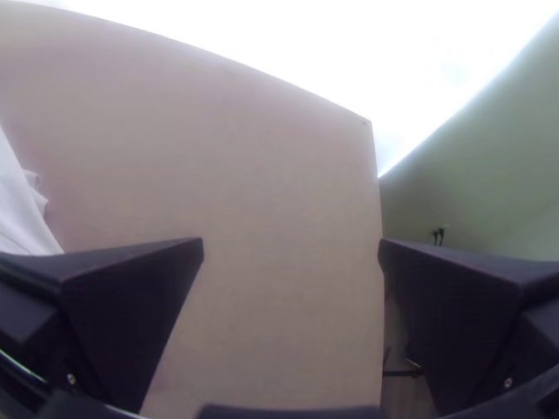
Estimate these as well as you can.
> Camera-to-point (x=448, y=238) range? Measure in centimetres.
In camera coordinates, point (x=448, y=238) has a depth of 130.4 centimetres.
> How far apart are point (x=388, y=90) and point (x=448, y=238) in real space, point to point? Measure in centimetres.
The straight-line distance between point (x=388, y=90) and point (x=448, y=238) is 97.8 centimetres.
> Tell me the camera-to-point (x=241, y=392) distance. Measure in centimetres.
The depth of point (x=241, y=392) is 25.8 centimetres.
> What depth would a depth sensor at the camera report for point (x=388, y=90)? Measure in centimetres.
From the lens, point (x=388, y=90) is about 69.4 centimetres away.
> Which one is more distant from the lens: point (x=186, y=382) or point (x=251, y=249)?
For point (x=186, y=382) versus point (x=251, y=249), the deeper object is point (x=251, y=249).
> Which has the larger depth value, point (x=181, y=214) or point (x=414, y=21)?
Of the two, point (x=181, y=214) and point (x=414, y=21), the farther is point (x=414, y=21).
